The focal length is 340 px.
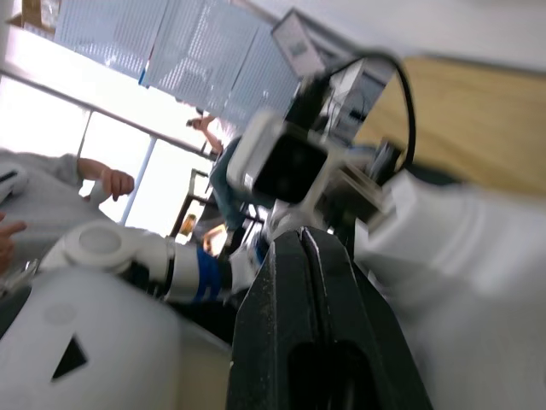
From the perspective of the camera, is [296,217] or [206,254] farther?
[206,254]

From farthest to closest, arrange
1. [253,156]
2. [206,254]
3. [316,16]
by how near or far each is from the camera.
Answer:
[316,16], [206,254], [253,156]

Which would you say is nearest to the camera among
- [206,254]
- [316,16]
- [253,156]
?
[253,156]

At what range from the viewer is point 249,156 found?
0.18 m

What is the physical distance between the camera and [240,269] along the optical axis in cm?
40.4

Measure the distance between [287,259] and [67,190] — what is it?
1.05 m

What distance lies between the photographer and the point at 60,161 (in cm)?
96.3

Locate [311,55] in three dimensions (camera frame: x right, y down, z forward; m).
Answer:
(0.124, -0.486, 1.089)

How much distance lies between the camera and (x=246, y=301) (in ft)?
0.23

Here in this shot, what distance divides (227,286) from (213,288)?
17mm

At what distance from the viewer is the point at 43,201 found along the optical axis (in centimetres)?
90.9

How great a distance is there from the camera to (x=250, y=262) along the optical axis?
0.40 m

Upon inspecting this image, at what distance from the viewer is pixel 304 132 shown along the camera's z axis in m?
0.19

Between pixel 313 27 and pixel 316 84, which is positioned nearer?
pixel 316 84

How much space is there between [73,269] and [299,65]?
1.13 metres

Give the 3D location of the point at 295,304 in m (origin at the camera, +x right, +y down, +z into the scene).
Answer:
(0.004, 0.019, 0.064)

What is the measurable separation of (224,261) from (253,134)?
0.26 meters

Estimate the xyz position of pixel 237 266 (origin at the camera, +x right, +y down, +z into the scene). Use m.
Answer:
(-0.044, 0.077, 0.407)

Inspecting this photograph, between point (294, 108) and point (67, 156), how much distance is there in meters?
1.00

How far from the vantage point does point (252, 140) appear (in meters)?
0.18

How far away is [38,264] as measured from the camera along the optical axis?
0.30 metres

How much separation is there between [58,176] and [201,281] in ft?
2.66
